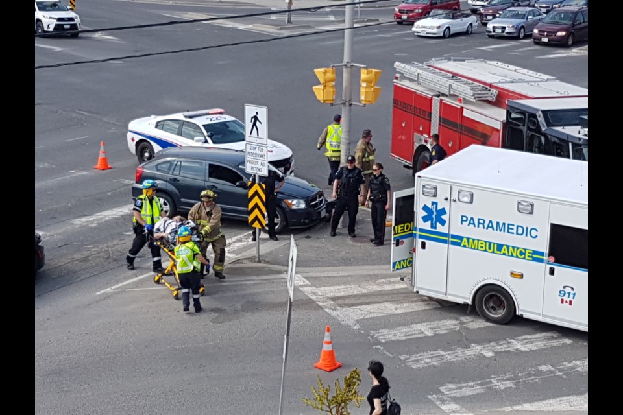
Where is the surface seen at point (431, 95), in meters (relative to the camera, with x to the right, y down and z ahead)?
(2.68, -2.49, 18.94)

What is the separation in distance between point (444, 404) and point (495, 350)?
1760mm

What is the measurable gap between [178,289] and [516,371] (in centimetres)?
541

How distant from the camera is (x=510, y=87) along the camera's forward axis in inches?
693

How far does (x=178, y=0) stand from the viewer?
166 feet

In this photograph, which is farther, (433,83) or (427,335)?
(433,83)

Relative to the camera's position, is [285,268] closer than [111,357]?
No

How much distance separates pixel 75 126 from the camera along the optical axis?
2416cm

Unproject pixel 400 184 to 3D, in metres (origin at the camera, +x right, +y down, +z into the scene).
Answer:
(2.08, -0.54, 19.88)

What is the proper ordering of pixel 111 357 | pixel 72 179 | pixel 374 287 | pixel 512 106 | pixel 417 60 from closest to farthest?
1. pixel 111 357
2. pixel 374 287
3. pixel 512 106
4. pixel 72 179
5. pixel 417 60

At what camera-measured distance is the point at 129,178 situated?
19.7 metres

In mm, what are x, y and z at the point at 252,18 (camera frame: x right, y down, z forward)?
(-3173, -10107, 45469)

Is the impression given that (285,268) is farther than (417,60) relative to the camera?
No

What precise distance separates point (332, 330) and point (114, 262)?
15.5ft

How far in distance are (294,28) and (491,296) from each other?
31.5 meters

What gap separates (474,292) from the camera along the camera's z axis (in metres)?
12.4

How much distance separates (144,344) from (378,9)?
42.5 m

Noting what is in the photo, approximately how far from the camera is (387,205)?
15.7 m

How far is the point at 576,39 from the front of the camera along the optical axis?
38000 millimetres

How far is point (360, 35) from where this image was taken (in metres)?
40.5

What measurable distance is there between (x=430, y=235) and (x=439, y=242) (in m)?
0.18

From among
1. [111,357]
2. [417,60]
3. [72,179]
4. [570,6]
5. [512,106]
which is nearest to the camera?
[111,357]

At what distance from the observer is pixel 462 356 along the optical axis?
11.3 m
